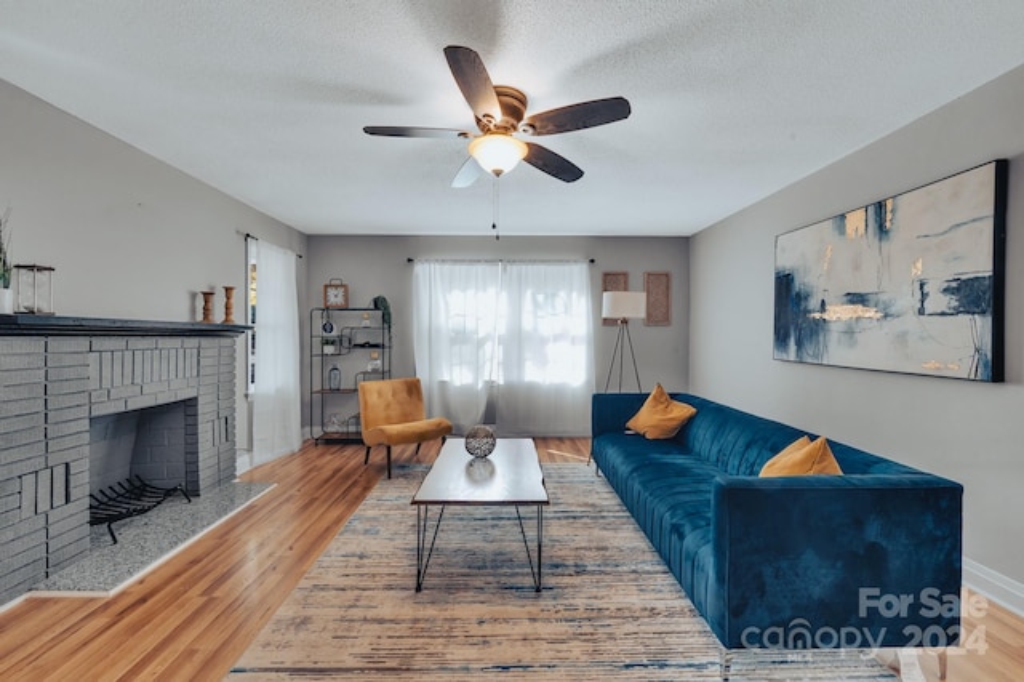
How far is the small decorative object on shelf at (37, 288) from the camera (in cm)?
239.6
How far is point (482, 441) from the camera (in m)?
3.24
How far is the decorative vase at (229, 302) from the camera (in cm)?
403.5
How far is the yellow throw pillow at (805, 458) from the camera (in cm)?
200.2
